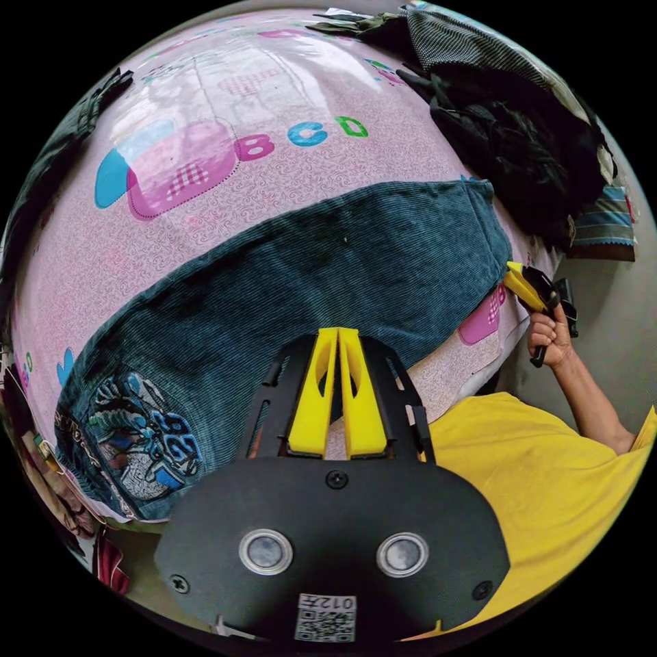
Depth estimate for pixel (x=367, y=218), please. Report lengths in cm.

16

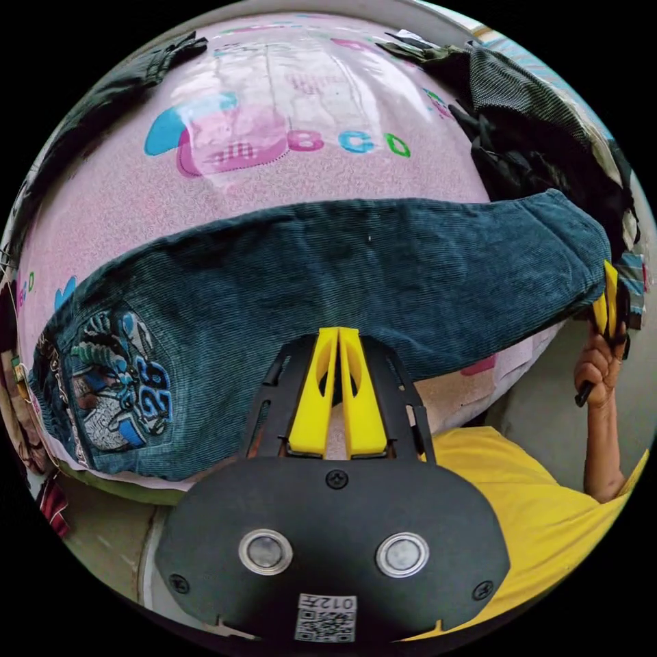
Depth estimate for pixel (x=339, y=287), please. Report lengths in cm.

17

